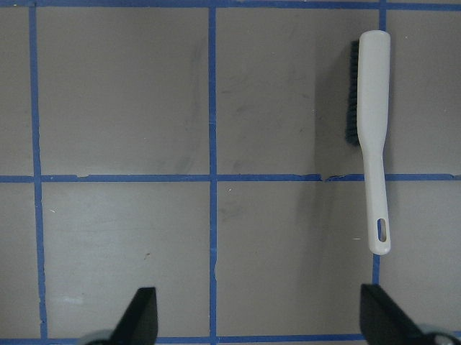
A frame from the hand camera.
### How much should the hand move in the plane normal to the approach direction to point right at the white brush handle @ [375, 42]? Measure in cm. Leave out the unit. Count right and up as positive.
(16.6, 19.6)

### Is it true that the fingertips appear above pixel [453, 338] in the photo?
yes

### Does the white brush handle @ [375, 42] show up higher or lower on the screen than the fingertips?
higher

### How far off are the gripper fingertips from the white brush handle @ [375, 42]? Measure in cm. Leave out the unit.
37.4

